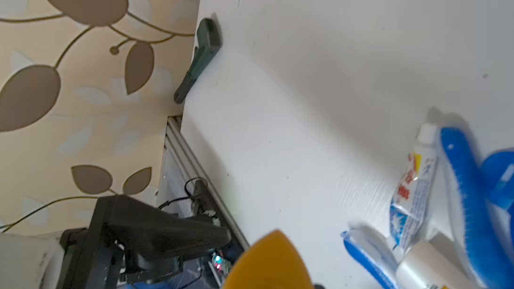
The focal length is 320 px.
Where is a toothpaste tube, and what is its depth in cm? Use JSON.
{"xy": [414, 190], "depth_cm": 23.7}
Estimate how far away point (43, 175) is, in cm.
66.8
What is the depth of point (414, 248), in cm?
23.2
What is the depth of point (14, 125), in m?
0.590
